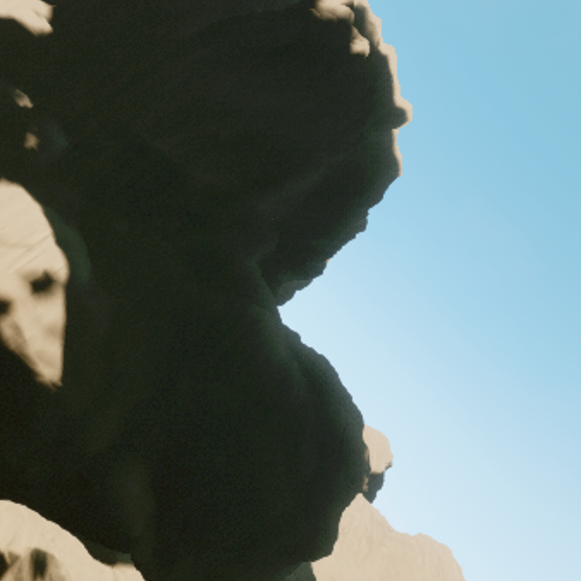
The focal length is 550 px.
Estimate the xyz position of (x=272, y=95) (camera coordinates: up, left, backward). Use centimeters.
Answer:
(1220, 125, -3330)

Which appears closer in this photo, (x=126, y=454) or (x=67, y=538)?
(x=67, y=538)

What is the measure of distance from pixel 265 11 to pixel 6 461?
90.8ft

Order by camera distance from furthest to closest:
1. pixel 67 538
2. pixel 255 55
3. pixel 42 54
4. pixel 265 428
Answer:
pixel 265 428, pixel 255 55, pixel 42 54, pixel 67 538

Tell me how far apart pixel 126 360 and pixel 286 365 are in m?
15.0

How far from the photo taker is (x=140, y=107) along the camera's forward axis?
33695mm

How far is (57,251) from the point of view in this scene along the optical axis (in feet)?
84.2

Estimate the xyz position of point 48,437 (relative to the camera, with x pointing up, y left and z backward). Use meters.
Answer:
(-7.10, 11.90, -26.27)

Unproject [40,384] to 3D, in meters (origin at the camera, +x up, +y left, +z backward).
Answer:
(-4.24, 11.58, -24.46)

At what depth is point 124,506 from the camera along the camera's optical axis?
30.0 meters

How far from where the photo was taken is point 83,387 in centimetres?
2764

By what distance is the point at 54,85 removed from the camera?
28.5 m

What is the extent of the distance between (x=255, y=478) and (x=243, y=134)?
22207 millimetres

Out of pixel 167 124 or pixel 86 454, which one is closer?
pixel 86 454

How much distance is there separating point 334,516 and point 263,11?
112ft

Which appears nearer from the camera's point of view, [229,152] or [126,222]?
[126,222]

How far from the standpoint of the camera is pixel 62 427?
89.0ft

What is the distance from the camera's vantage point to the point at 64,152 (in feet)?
98.4

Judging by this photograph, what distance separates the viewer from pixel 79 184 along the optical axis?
101 feet

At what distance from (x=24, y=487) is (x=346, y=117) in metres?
29.9

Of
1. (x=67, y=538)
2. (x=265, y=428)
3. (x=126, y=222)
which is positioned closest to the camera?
(x=67, y=538)

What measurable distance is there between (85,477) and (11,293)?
11780 millimetres

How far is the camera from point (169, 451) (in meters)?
35.2
